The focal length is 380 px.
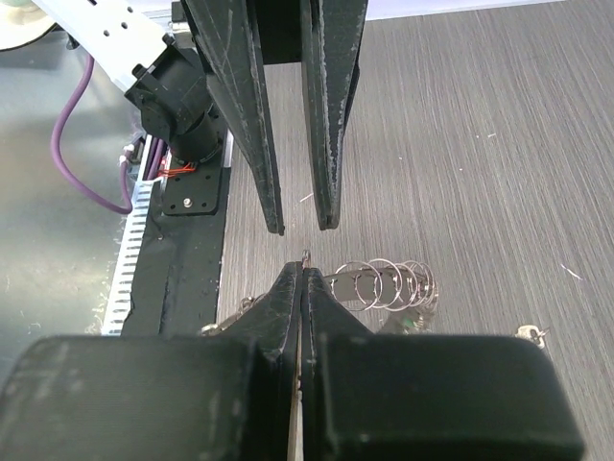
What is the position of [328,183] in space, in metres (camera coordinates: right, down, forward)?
(0.007, -0.016, 0.128)

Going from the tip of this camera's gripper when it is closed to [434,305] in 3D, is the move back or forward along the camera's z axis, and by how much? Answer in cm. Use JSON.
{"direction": "forward", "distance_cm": 23.1}

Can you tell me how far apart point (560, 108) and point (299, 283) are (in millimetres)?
509

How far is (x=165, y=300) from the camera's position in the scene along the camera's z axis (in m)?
0.41

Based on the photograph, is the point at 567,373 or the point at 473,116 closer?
the point at 567,373

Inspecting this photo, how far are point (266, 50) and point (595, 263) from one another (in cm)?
40.2

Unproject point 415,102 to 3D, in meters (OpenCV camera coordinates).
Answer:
(0.144, -0.171, 0.502)

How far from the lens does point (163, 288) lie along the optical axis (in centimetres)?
42.0

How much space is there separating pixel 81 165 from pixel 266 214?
494 mm

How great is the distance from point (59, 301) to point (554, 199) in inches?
22.68

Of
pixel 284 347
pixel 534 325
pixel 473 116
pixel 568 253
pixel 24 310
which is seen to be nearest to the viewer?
pixel 284 347

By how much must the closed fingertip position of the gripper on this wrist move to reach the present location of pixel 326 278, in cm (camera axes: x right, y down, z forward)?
(2.2, 3.3, 25.2)

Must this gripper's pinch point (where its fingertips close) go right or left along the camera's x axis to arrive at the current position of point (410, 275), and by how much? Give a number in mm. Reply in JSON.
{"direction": "right", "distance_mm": 110}

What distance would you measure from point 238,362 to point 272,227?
0.10m

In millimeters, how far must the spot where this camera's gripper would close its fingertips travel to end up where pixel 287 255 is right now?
276

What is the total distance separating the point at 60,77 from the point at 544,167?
0.72m

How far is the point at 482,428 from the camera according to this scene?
1.16 inches

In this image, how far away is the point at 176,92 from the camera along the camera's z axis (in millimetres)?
373

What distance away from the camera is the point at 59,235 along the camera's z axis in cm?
46.7

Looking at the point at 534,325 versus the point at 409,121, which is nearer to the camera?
the point at 534,325

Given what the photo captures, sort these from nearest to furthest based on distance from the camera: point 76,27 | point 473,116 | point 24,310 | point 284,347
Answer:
1. point 284,347
2. point 76,27
3. point 24,310
4. point 473,116

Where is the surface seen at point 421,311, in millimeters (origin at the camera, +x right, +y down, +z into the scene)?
(115, 83, 380)

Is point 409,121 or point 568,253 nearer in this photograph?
point 568,253

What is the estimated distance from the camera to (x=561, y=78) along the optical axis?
0.49 metres

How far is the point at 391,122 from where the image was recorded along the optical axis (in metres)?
0.49

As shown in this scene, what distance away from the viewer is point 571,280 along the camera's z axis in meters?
0.38

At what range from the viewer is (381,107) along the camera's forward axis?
504 millimetres
